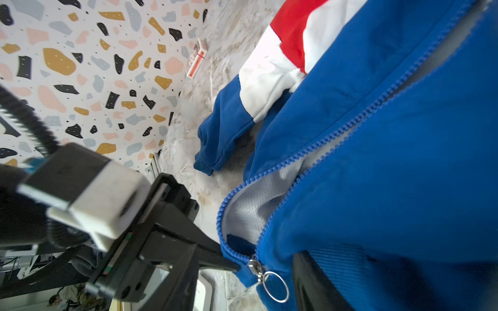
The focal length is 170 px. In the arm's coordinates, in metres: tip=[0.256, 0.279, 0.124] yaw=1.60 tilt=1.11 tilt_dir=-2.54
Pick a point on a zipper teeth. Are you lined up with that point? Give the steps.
Zipper teeth: at (377, 104)
Going straight down, the gripper lands at: (285, 248)
Error right in the picture ≈ 0.068 m
Error up in the picture ≈ 0.083 m
Picture right, in the arm's axes = (cos(yaw), sin(yaw)) = (cos(1.60), sin(1.60)) = (-0.029, 1.000)
Picture up, in the arm's axes = (-sin(yaw), cos(yaw)) = (-1.000, -0.029)
Move = error right × picture right + error up × picture up = 0.068 × (-0.029, 1.000) + 0.083 × (-1.000, -0.029) = (-0.085, 0.066) m
Target = tip + move = (0.256, 0.279) + (-0.085, 0.066) = (0.171, 0.345) m
Distance to move = √((-0.085)² + 0.066²) = 0.108 m
Lined up (within 0.02 m)? 0.108 ≥ 0.02, so no
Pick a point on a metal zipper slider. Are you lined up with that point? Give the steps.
Metal zipper slider: at (255, 266)
Going straight down, the gripper lands at: (285, 248)
Error right in the picture ≈ -0.030 m
Error up in the picture ≈ -0.013 m
Picture right, in the arm's axes = (cos(yaw), sin(yaw)) = (cos(1.60), sin(1.60)) = (-0.029, 1.000)
Picture up, in the arm's axes = (-sin(yaw), cos(yaw)) = (-1.000, -0.029)
Move = error right × picture right + error up × picture up = -0.030 × (-0.029, 1.000) + (-0.013) × (-1.000, -0.029) = (0.014, -0.030) m
Target = tip + move = (0.256, 0.279) + (0.014, -0.030) = (0.270, 0.249) m
Distance to move = √(0.014² + (-0.030)²) = 0.033 m
Lined up (within 0.02 m)? 0.033 ≥ 0.02, so no
